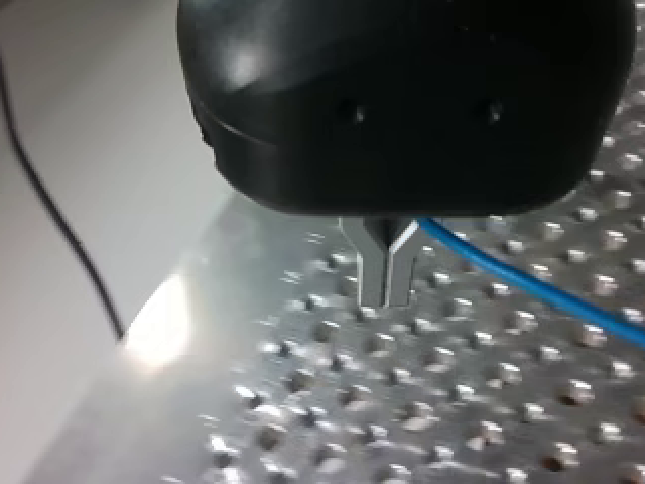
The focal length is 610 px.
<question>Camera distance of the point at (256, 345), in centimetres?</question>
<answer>It's about 21.2 centimetres away.</answer>
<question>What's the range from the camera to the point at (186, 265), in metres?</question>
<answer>Approximately 0.247 metres.</answer>
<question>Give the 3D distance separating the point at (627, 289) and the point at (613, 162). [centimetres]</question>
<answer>My estimate is 6.0 centimetres.</answer>
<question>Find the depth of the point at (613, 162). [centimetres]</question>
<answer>It's about 23.0 centimetres away.</answer>
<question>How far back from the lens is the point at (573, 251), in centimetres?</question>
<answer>20.8 centimetres.</answer>
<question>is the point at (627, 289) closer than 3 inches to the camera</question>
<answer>nope</answer>
